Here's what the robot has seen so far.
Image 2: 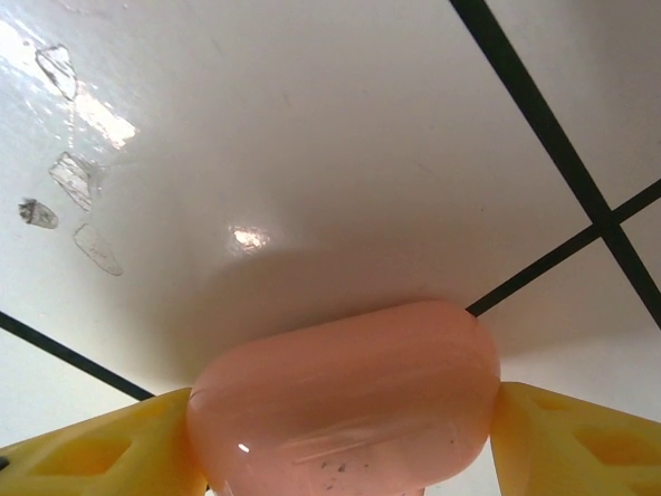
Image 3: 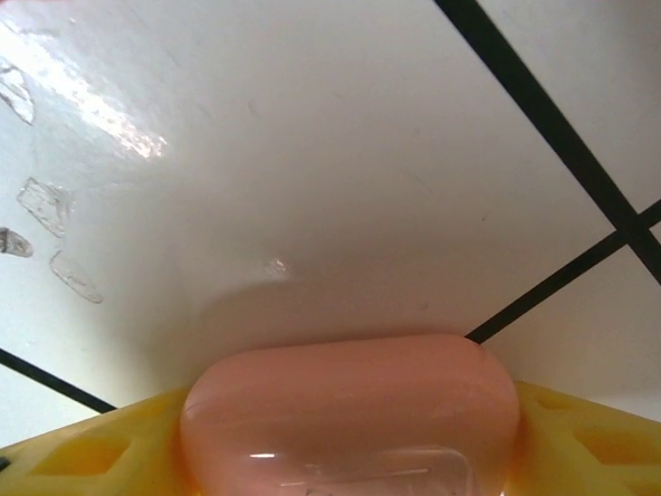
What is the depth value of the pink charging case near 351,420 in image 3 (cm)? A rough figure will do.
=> approximately 7 cm
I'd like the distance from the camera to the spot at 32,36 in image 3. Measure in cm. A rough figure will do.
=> approximately 6 cm
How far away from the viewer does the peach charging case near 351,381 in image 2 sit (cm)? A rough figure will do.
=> approximately 8 cm
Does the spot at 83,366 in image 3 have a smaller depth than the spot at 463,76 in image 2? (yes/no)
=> no
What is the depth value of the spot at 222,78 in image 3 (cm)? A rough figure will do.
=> approximately 6 cm
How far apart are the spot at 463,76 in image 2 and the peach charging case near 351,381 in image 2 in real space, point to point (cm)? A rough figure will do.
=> approximately 5 cm
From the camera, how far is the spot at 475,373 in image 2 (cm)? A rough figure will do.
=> approximately 8 cm
